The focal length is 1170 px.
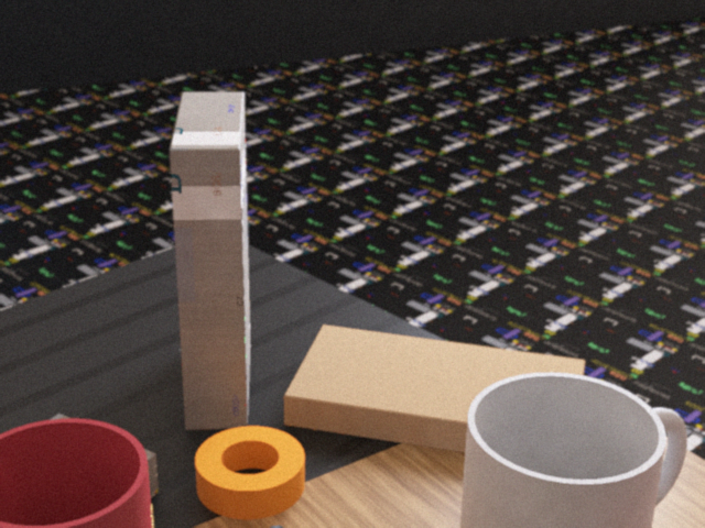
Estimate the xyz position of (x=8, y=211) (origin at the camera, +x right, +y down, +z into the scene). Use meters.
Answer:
(-0.846, -0.129, 2.870)

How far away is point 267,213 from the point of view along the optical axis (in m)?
2.885

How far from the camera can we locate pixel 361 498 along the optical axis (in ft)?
2.104

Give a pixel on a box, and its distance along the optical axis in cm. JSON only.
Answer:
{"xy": [212, 257], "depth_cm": 64.8}

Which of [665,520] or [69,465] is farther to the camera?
[665,520]

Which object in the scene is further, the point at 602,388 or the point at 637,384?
the point at 637,384

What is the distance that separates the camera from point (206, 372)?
68.1cm

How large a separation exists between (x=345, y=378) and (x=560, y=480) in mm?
224

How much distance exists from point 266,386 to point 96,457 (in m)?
0.227

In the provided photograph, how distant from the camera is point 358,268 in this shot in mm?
2622

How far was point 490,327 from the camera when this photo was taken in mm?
2393

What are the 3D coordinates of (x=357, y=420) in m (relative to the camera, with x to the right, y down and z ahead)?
(0.003, 0.093, 0.689)

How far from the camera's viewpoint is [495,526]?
0.537m

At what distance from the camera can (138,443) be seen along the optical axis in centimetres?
50.4

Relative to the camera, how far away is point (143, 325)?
0.811 metres

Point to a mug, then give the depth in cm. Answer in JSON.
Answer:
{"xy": [570, 447], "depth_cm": 60.4}

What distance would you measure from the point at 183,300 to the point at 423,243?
2105 millimetres

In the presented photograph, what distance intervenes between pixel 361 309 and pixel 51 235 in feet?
6.710

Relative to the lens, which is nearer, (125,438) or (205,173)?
(125,438)
